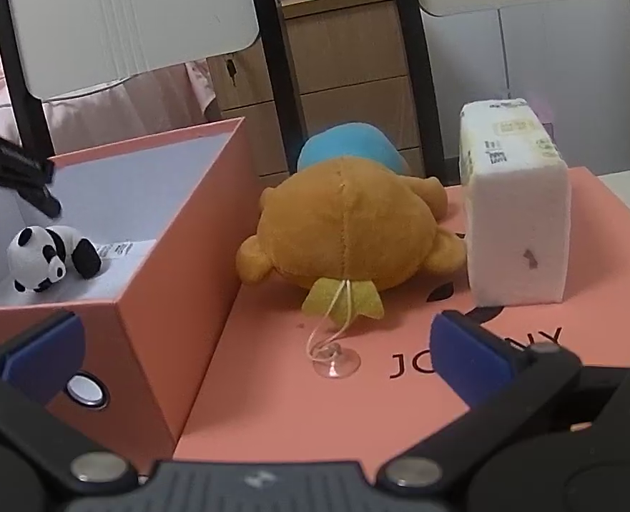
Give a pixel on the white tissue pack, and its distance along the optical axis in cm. (518, 207), 27.6 cm
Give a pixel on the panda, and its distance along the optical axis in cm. (53, 257), 47.5 cm
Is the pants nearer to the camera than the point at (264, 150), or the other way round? Not visible.
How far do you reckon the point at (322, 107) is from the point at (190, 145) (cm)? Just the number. 50.7
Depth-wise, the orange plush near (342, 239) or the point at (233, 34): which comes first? orange plush near (342, 239)
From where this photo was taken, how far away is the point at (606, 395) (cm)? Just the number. 8.1
